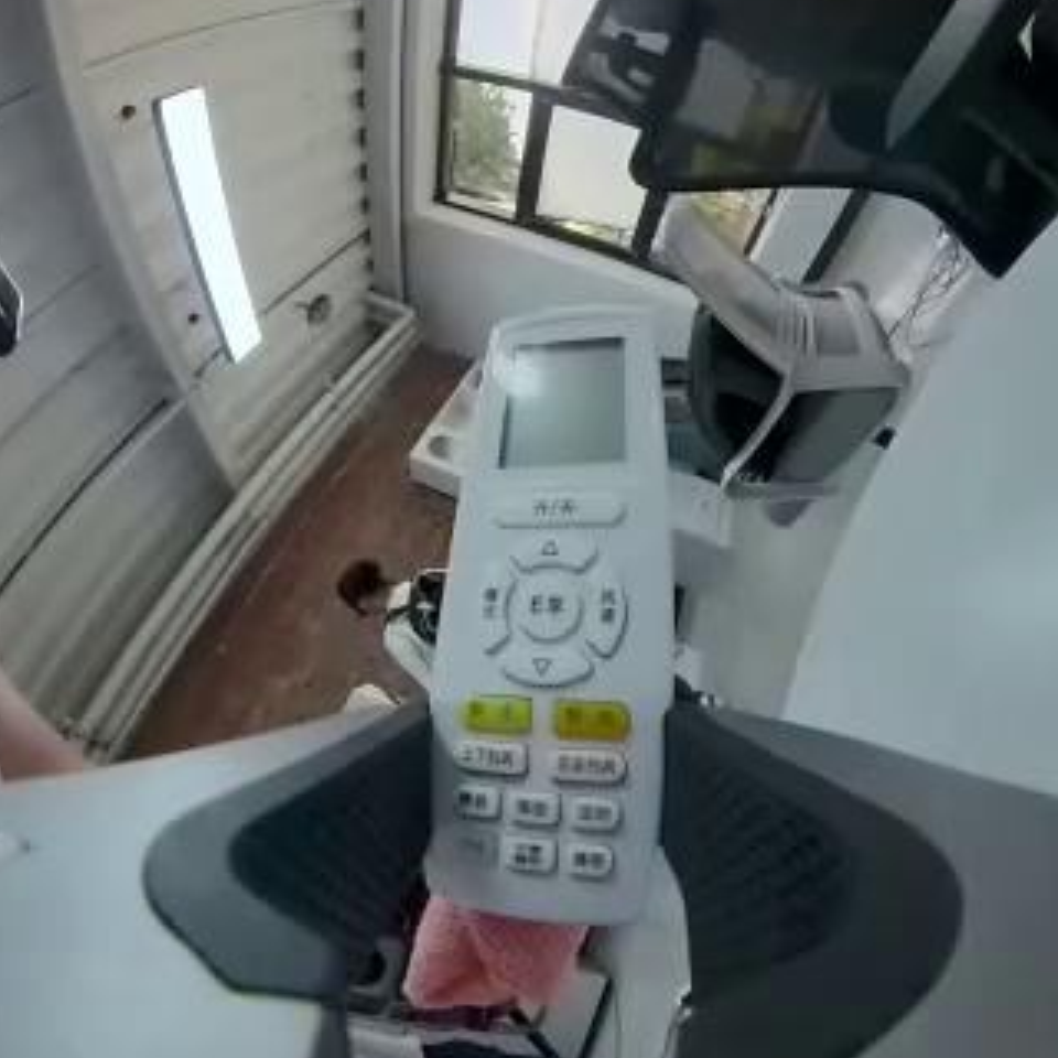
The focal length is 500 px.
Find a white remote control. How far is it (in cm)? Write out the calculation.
Location: (553, 662)
Opposite edges: (443, 601), (673, 622)
Span in the image = √((673 − 443)² + (622 − 601)²) = 231 px
Actual span ≈ 4.7 cm
Depth = focal length × actual span ÷ span in the image = 500 × 4.7 ÷ 231 = 10.2 cm
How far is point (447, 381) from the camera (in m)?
4.225
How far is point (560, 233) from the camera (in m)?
3.627
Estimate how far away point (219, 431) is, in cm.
262.1
